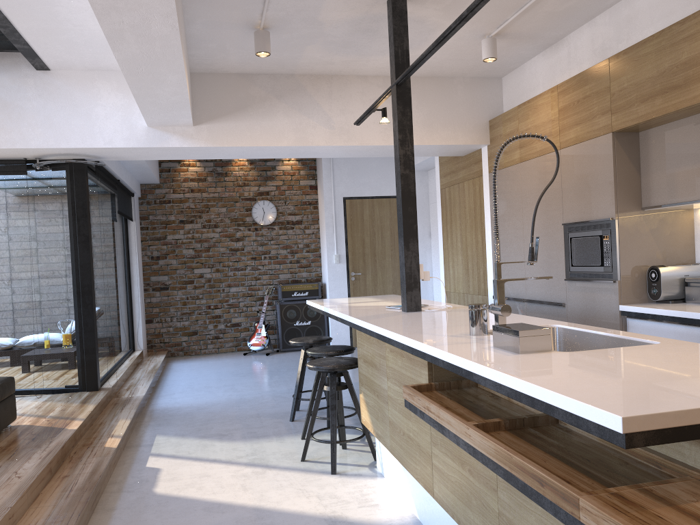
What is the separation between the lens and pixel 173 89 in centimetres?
396

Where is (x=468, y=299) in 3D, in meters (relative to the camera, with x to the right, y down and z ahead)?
(1.23, 0.29, 6.29)

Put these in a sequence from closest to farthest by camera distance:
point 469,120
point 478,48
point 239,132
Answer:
point 478,48, point 239,132, point 469,120

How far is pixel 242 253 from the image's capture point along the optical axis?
867 cm

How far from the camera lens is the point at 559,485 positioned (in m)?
1.30

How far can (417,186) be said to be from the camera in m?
8.76

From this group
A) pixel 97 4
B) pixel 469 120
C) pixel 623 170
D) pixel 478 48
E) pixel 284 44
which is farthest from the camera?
pixel 469 120

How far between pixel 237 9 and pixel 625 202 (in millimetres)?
2782

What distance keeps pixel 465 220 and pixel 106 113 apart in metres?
3.52

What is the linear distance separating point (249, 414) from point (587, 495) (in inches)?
162

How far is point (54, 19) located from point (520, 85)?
3682 mm

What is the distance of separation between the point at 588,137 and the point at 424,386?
2633 mm

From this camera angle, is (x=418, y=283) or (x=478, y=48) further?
(x=478, y=48)

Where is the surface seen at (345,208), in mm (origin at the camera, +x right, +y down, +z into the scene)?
(-63, -896, 8531)

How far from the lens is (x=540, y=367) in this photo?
1.80 m

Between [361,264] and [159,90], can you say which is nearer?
[159,90]

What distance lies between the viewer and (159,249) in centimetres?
842

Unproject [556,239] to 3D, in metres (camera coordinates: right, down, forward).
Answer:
(1.58, -0.25, 4.62)

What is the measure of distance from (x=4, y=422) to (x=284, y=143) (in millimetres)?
2971

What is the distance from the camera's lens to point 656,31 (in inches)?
146

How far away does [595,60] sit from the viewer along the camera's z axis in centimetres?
428

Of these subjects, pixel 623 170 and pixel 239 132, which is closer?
pixel 623 170

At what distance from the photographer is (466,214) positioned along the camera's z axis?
6.22 meters
